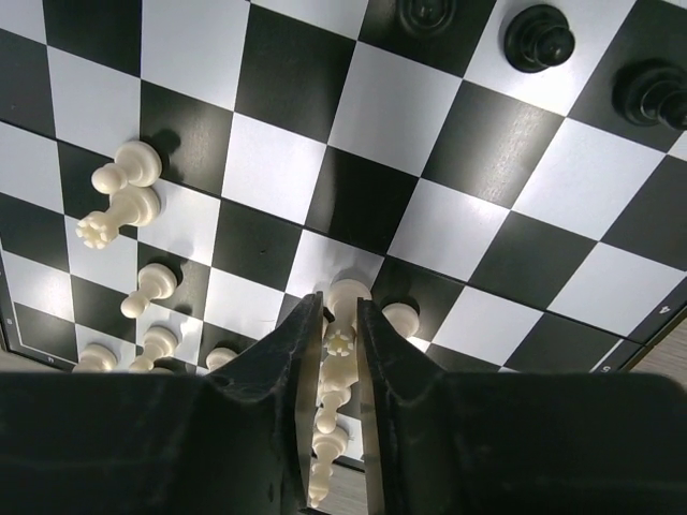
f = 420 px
more remote of pixel column 1, row 175 and pixel column 43, row 29 ... pixel column 1, row 175
distance from camera to pixel column 627, row 211 ... 5 in
pixel column 151, row 249 z-depth ... 7 in
measured distance pixel column 627, row 211 to pixel column 390, row 54 ... 3 in
est. distance pixel column 584, row 193 to pixel column 151, row 249 ... 6 in
camera depth of pixel column 390, row 54 ... 5 in
